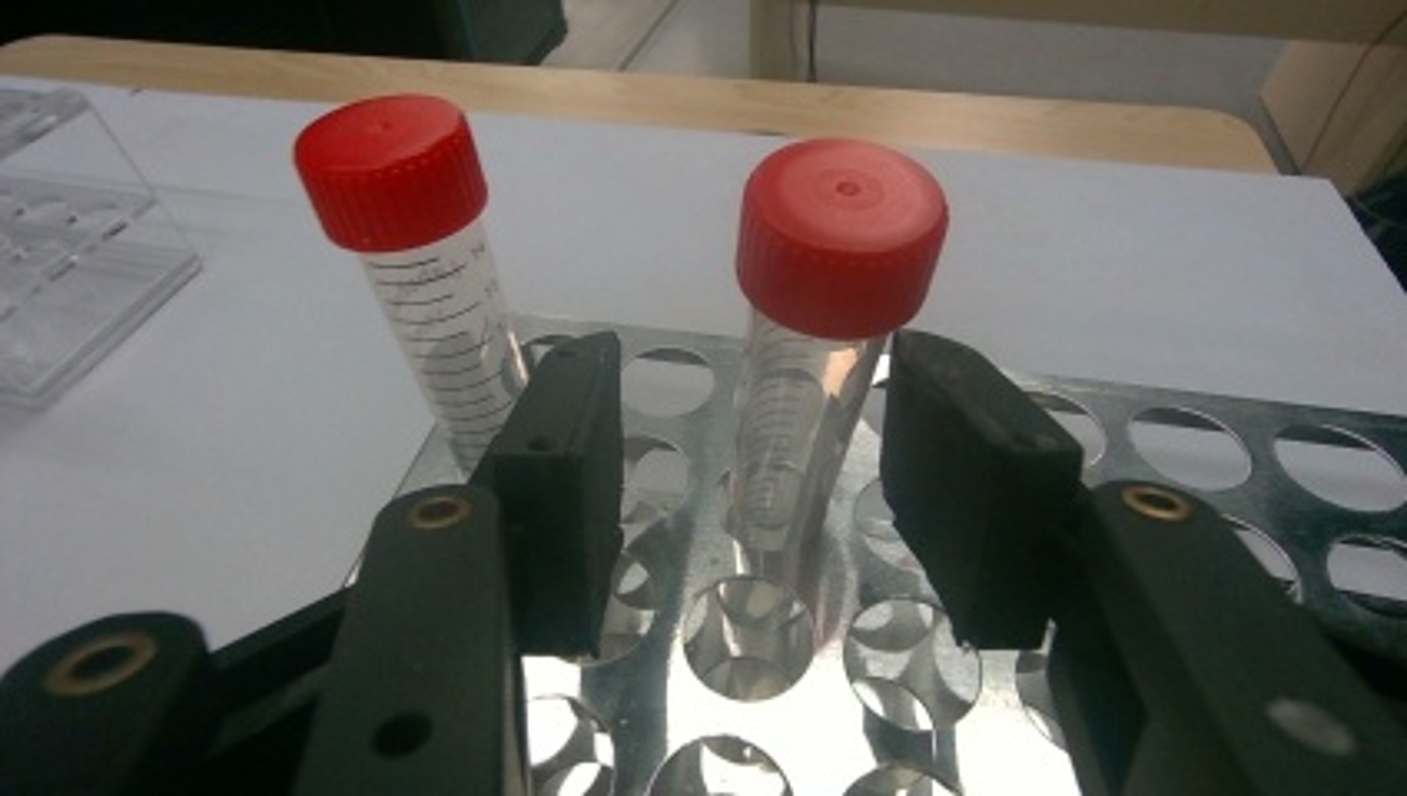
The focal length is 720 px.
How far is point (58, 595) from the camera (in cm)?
19.5
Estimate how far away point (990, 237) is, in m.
0.285
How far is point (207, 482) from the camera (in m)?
0.219
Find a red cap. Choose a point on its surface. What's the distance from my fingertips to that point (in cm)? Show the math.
Where the fingertips would meet: at (759, 440), depth ≈ 11.2 cm
Red cap: at (841, 230), depth ≈ 6.9 cm
Forward = object depth - fingertip depth = 6.9 - 11.2 = -4.3 cm
Right of the fingertips ≈ 0.4 cm
Down from the fingertips ≈ -2.3 cm
Total distance = √(forward² + right² + down²) = √((-4.3)² + 0.4² + (-2.3)²) = 4.9 cm
